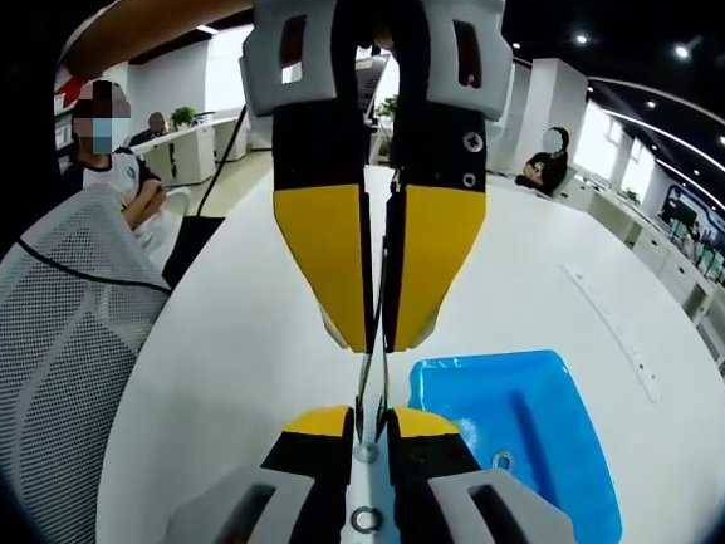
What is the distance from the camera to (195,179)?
2730mm

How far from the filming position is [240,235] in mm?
350

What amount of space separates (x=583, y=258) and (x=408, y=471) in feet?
1.94

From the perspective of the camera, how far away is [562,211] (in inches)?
27.05

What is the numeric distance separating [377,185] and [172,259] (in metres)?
0.61

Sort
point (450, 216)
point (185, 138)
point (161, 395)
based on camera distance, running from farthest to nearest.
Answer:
point (185, 138) → point (161, 395) → point (450, 216)

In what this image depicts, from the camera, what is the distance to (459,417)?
164 mm

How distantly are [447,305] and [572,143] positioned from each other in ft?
15.85

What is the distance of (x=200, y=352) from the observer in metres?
0.19

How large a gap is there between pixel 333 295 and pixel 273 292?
21.3cm

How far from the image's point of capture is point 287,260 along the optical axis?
0.31 metres

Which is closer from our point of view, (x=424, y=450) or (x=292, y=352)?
(x=424, y=450)

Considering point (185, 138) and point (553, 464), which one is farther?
point (185, 138)

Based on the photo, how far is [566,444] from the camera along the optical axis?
0.376ft

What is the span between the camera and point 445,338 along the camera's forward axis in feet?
0.76

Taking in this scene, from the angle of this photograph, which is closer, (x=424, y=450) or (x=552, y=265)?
(x=424, y=450)

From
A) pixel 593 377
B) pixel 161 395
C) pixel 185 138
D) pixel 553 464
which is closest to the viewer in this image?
pixel 553 464

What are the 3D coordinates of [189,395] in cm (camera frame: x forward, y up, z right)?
(15.7, -9.2, -13.6)

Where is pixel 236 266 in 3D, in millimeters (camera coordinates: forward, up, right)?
(291, 8, -149)

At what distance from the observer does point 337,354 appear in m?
0.21

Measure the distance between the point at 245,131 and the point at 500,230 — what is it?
439.6 centimetres

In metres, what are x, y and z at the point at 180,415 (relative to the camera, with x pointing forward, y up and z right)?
(0.142, -0.103, -0.138)

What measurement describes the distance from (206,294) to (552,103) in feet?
15.15
